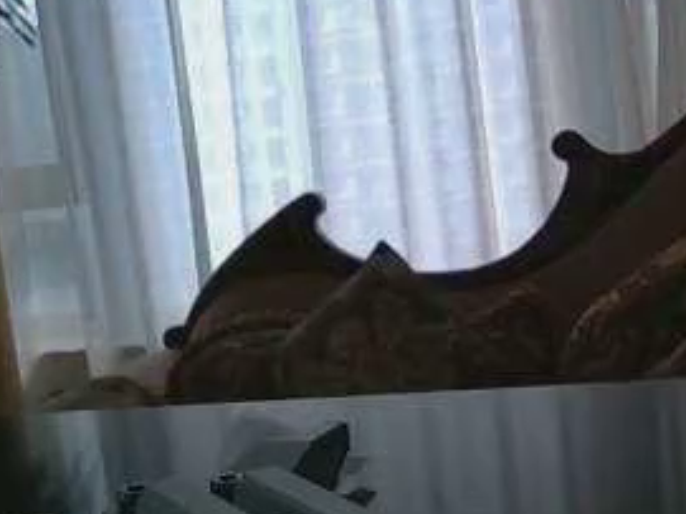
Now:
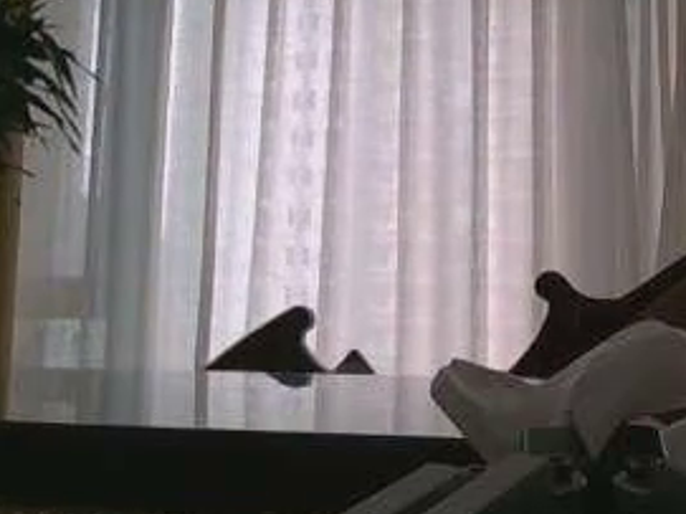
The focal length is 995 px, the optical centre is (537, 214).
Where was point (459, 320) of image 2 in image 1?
[460, 170]
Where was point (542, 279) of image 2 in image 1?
[559, 139]
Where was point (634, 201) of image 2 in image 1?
[628, 29]
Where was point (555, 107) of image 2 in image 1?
out of view
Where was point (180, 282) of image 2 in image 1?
[164, 161]
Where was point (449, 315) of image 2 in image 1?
[449, 166]
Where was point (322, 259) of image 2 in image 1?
[309, 122]
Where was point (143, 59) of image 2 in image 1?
out of view
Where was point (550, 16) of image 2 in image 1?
out of view
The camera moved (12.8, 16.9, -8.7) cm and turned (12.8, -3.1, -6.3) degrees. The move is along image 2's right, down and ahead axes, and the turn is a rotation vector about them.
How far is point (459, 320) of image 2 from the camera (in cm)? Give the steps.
In image 1: (460, 170)
Lens distortion: small
With the camera's turn undone = (460, 170) rotated by (-12.8, 3.1, 6.3) degrees = (506, 388)
Disparity in y = 388 − 320 = 68 px
Pixels from centre = 388 − 214 = 174 px
Depth = (focal length × move down − pixels from centre × move ahead) ÷ disparity = (995 × 16.9 − 174 × (-8.7)) ÷ 68 = (16815.5 − (-1513.8)) ÷ 68 = 18329.3 ÷ 68 = 269.5 cm
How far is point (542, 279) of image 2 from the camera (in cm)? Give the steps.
In image 1: (559, 139)
Lens distortion: small
With the camera's turn undone = (559, 139) rotated by (-12.8, 3.1, 6.3) degrees = (609, 368)
Disparity in y = 368 − 279 = 89 px
Pixels from centre = 368 − 214 = 154 px
Depth = (focal length × move down − pixels from centre × move ahead) ÷ disparity = (995 × 16.9 − 154 × (-8.7)) ÷ 89 = (16815.5 − (-1339.8)) ÷ 89 = 18155.3 ÷ 89 = 204.0 cm
